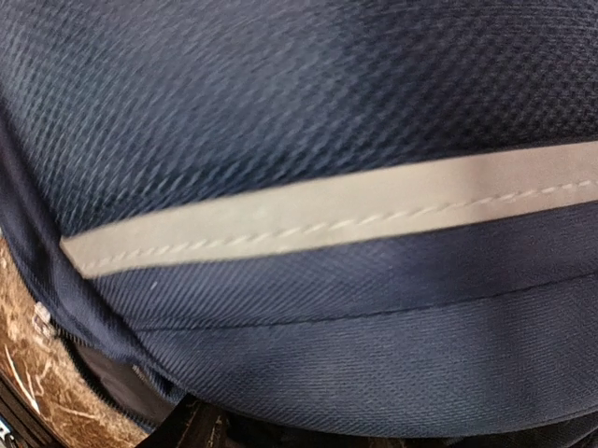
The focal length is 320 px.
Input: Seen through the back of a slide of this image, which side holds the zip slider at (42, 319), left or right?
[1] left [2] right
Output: 2
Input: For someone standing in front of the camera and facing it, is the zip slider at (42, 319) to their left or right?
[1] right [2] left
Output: 1
